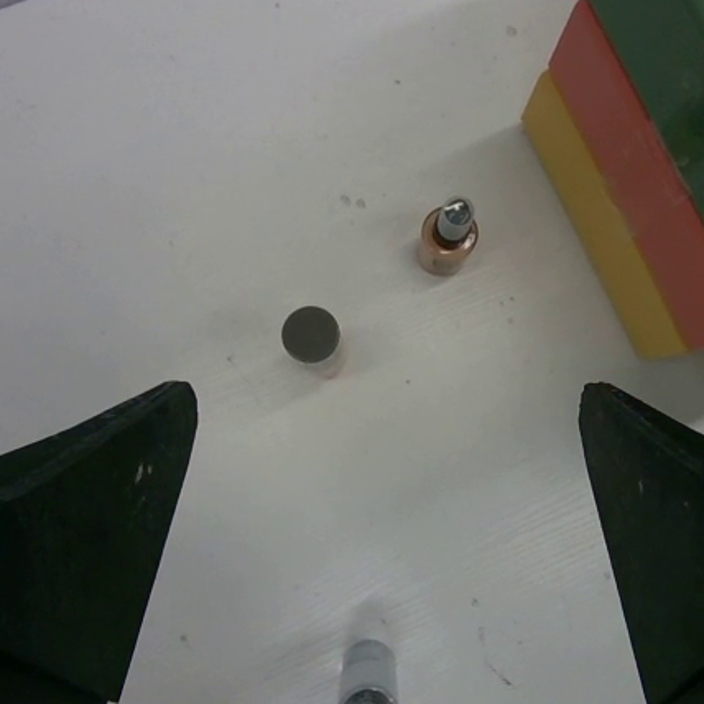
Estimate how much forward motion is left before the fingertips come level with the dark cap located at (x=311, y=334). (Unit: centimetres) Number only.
13

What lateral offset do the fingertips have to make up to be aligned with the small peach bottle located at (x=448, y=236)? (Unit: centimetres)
right: 3

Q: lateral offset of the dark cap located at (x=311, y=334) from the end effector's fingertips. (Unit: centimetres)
left: 5

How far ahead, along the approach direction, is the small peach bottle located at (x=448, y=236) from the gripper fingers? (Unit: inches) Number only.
8

